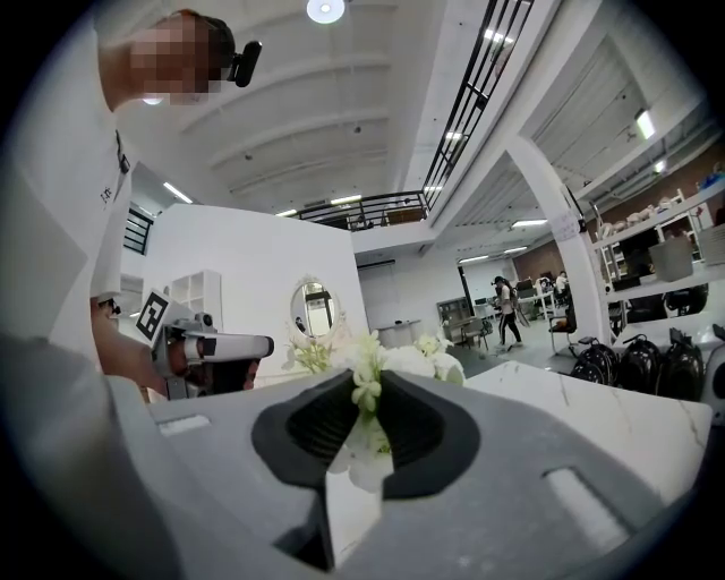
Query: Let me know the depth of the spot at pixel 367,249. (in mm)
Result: 3400 mm
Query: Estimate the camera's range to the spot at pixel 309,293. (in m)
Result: 1.81 m
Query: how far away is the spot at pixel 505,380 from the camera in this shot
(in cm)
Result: 48 cm
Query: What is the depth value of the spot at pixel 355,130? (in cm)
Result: 366 cm
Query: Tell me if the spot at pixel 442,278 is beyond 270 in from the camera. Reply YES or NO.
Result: NO
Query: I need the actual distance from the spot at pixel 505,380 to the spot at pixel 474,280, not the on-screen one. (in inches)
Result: 262 in
